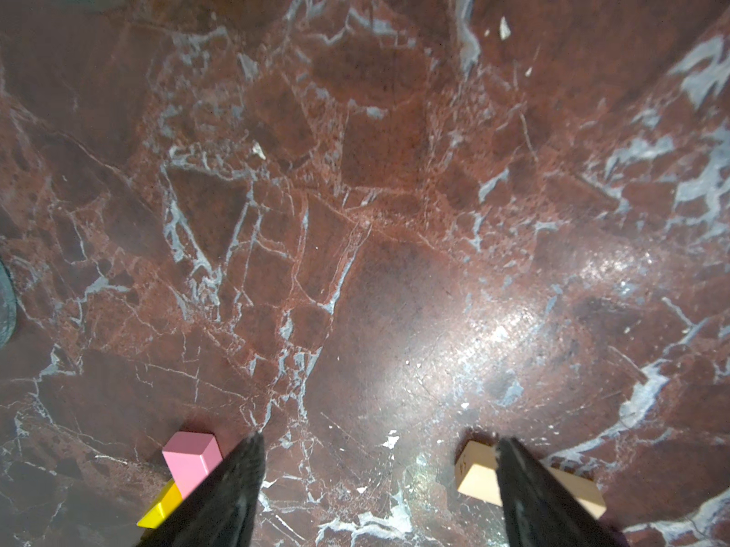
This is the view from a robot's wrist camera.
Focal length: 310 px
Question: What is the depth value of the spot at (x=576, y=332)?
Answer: 14.4 centimeters

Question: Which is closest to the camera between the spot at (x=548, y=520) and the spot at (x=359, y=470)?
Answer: the spot at (x=548, y=520)

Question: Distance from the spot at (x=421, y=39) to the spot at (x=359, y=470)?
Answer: 22.6 centimeters

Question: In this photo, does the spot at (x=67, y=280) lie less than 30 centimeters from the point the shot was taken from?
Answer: yes

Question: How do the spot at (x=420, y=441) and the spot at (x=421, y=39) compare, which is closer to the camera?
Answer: the spot at (x=421, y=39)

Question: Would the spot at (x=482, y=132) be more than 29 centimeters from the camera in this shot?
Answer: no

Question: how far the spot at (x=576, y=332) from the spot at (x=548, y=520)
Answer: 10.4 centimeters

